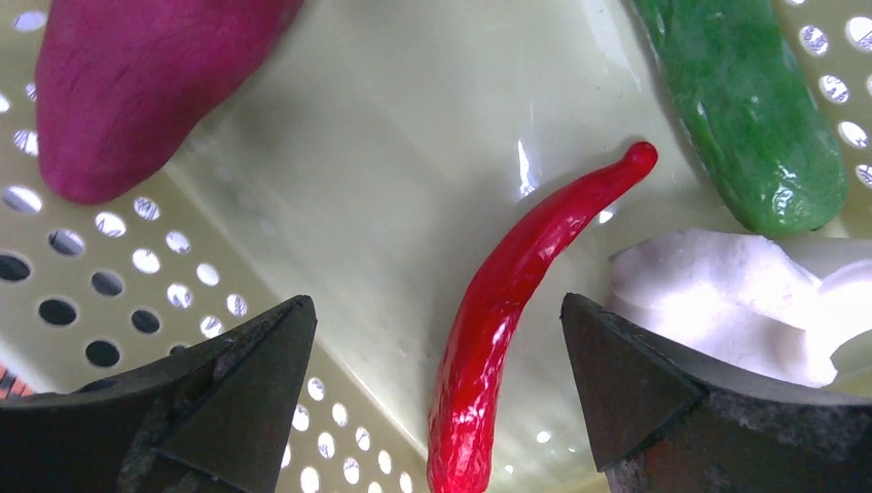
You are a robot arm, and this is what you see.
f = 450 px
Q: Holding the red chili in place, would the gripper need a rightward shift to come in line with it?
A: yes
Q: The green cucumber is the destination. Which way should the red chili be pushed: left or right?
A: right
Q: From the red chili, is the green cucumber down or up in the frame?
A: up
